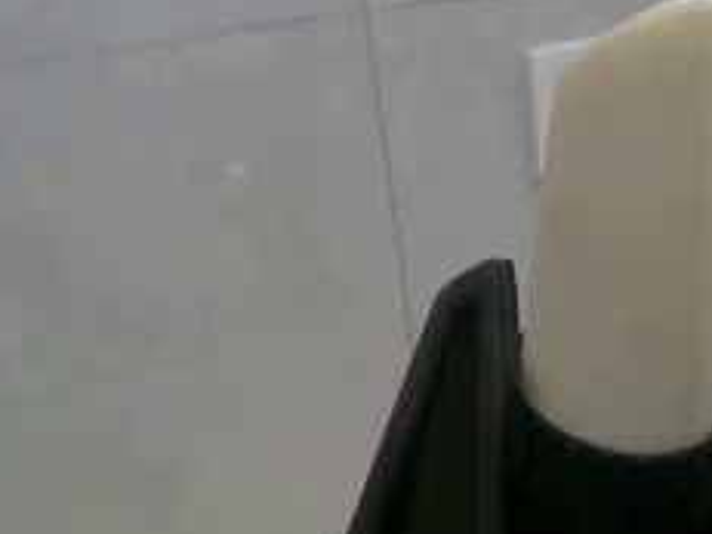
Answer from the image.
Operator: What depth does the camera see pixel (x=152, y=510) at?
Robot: approximately 50.9 cm
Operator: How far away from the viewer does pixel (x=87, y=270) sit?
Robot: approximately 46.2 cm
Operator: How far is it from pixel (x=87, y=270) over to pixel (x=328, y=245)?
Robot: approximately 11.2 cm
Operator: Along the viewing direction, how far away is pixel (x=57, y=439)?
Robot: approximately 47.9 cm
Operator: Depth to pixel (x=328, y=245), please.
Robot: approximately 50.7 cm
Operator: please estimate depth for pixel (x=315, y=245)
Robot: approximately 50.4 cm
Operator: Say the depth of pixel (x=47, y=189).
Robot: approximately 44.6 cm
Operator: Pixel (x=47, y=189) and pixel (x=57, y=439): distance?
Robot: approximately 11.5 cm
